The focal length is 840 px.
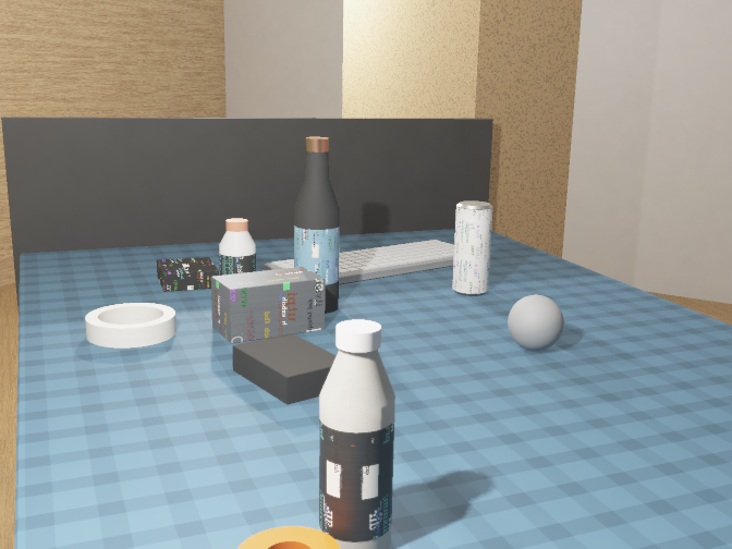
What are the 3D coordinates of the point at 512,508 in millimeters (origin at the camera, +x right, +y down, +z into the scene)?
(113, 181, 644)

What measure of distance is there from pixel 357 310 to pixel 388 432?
23.01 inches

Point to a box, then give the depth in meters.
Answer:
(267, 304), 1.016 meters

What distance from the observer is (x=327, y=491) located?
0.571 metres

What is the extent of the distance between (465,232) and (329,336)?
28.4cm

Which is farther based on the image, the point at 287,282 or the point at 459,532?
the point at 287,282

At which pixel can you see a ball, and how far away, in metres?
(535,322), 0.962 metres

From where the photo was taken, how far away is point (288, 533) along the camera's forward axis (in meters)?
0.574

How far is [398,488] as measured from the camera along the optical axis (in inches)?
26.47

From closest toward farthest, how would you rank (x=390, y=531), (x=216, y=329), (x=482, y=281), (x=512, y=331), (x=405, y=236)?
1. (x=390, y=531)
2. (x=512, y=331)
3. (x=216, y=329)
4. (x=482, y=281)
5. (x=405, y=236)

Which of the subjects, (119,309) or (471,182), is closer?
(119,309)

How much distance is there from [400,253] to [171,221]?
41.6 cm

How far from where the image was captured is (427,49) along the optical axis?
195.6 centimetres

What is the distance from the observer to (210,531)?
611 mm

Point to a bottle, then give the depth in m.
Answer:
[356, 441], 0.552 m

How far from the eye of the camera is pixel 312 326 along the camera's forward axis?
105.3cm

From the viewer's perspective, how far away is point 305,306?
1042mm

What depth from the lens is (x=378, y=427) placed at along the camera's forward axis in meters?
0.554

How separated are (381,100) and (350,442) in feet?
5.845

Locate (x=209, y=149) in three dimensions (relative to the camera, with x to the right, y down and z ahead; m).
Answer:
(-0.276, -0.221, 1.499)
